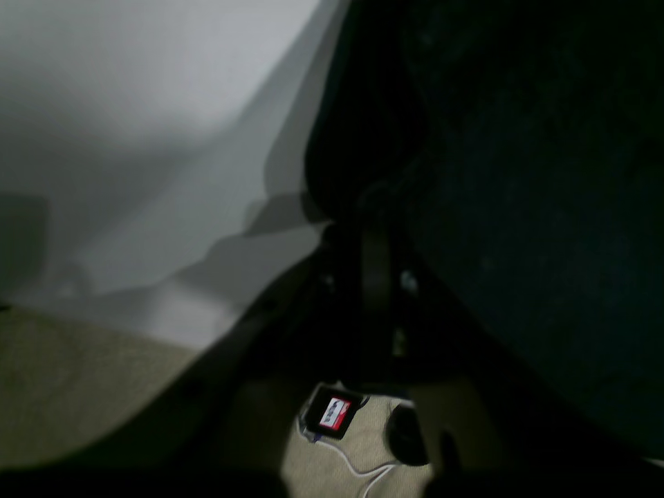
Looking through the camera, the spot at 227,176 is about 130 mm away.
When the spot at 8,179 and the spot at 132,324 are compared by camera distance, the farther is the spot at 132,324.
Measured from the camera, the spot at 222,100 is 124 mm away.
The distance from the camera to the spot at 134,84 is 117 mm.
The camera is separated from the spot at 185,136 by 124 mm.
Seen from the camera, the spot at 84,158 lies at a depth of 119 mm.
